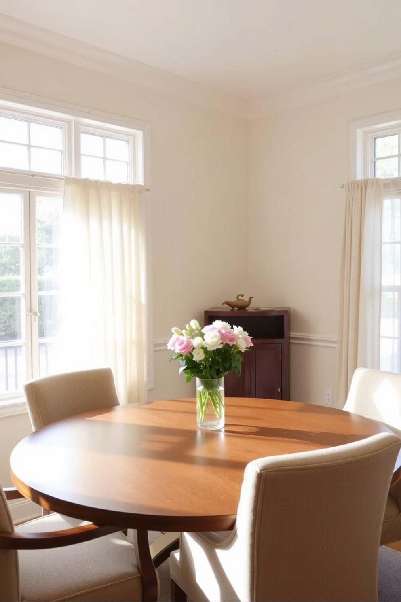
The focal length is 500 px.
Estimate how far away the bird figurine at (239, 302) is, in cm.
405.9
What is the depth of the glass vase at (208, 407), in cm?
211.9
